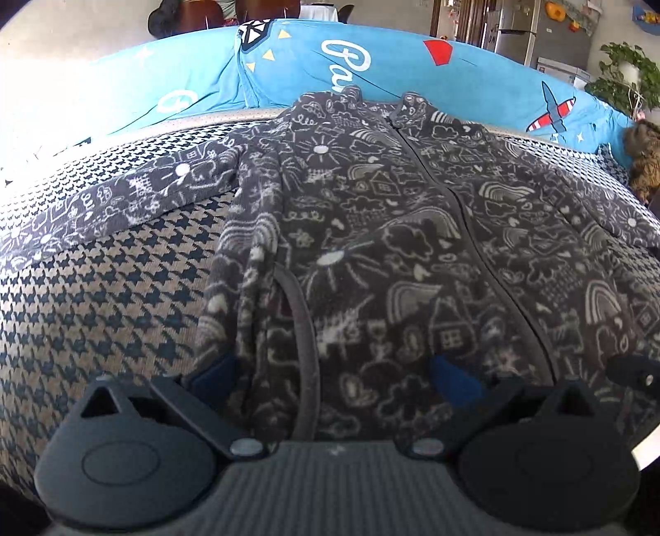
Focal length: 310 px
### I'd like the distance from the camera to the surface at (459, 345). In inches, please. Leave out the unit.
5.7

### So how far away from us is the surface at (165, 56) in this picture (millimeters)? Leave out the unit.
355

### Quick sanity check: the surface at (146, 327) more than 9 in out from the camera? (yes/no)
No

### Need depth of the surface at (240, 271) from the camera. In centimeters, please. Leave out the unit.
17.7

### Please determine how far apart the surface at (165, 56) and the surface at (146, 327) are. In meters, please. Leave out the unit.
0.490

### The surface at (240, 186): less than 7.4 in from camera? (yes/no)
No

